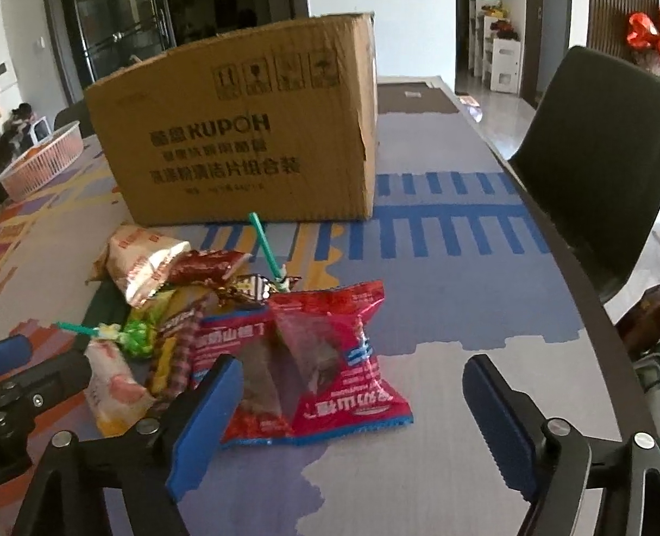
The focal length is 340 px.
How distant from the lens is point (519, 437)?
0.064 meters

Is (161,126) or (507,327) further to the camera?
(161,126)

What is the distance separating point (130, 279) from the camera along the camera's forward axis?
20.2 cm

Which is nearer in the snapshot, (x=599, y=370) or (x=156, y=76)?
(x=599, y=370)

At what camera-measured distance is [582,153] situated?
484 mm

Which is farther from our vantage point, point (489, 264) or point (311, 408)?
point (489, 264)

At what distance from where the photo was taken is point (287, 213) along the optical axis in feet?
0.854

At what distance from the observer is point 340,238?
24.9 centimetres

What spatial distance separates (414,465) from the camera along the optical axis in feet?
0.426

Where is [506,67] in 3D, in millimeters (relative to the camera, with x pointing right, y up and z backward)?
(1757, 2048, -2610)

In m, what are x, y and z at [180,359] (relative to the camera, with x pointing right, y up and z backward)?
(-0.080, -0.048, -0.160)

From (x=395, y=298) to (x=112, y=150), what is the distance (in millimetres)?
262

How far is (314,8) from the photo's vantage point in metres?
1.065

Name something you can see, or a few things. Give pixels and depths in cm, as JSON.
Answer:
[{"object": "red packet", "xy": [327, 363], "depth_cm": 14.4}, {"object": "green lollipop", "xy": [131, 339], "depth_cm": 17.5}]

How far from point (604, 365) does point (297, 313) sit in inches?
6.99

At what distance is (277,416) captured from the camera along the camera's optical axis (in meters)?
0.146

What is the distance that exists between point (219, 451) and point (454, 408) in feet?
0.392

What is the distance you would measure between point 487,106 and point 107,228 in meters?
3.100
